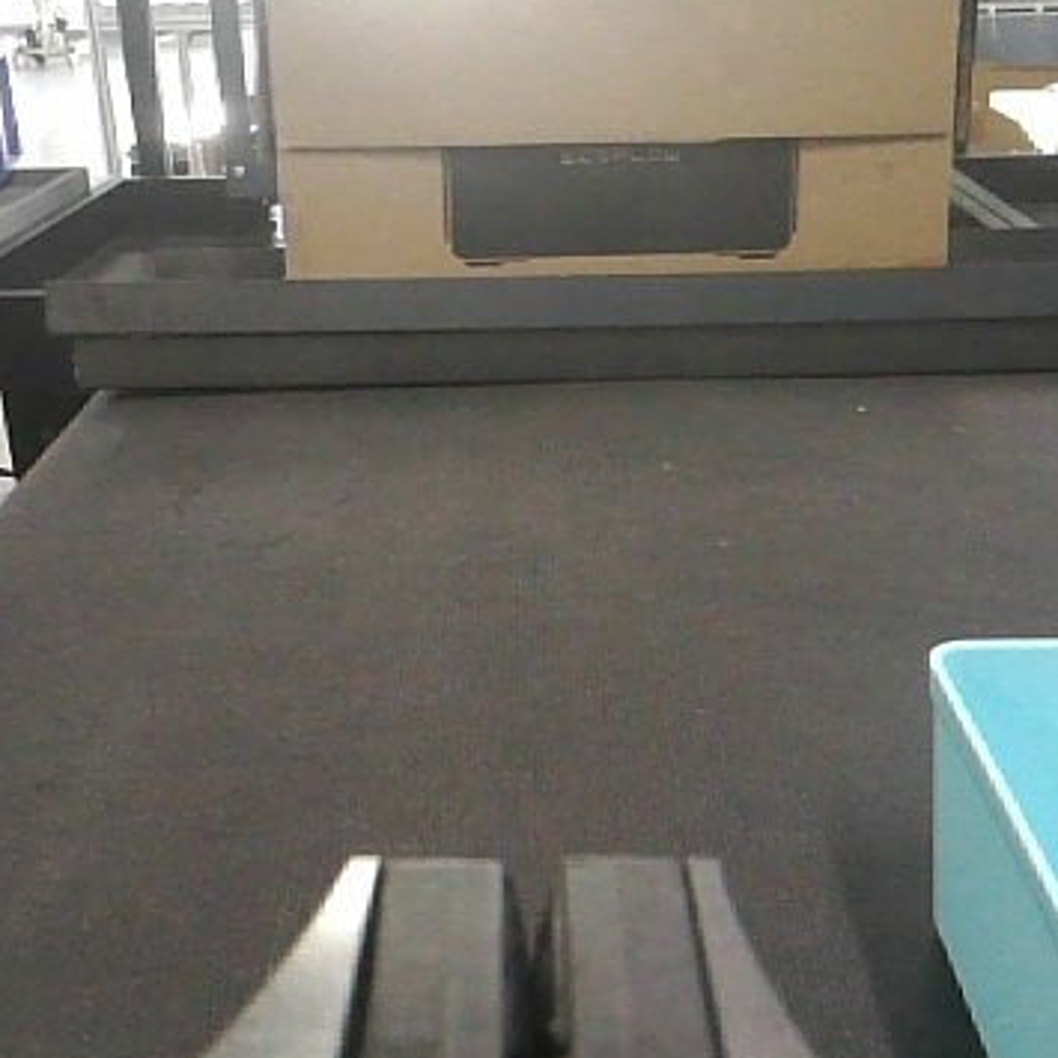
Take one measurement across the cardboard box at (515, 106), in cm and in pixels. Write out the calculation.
True size: about 45.3 cm
Edge pixels: (274, 111), (950, 98)
Apparent size = sqrt((950 - 274)^2 + (111 - 98)^2) = 676 px
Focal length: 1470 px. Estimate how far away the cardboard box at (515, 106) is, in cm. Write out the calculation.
Depth = focal length * true size / apparent size = 1470 * 45.3 / 676 = 98.5 cm
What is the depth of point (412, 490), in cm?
88.8
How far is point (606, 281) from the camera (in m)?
0.995
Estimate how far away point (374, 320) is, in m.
1.022
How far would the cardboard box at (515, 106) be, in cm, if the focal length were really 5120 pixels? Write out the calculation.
Depth = focal length * true size / apparent size = 5120 * 45.3 / 676 = 343.1 cm
